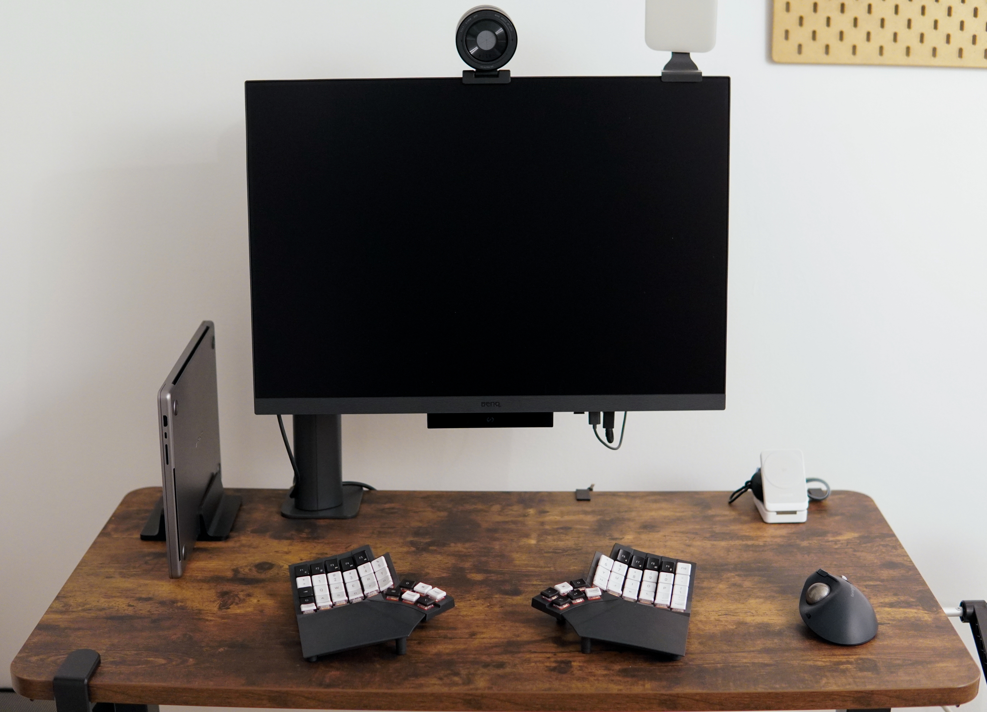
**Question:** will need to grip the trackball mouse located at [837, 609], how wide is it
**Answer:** 0.3 feet wide.

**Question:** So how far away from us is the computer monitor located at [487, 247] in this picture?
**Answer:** 5.1 feet.

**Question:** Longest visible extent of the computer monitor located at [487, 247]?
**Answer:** Roughly 2.0 feet.

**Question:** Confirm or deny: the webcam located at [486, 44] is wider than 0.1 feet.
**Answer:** yes

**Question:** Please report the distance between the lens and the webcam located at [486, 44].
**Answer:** Roughly 4.9 feet from the viewpoint.

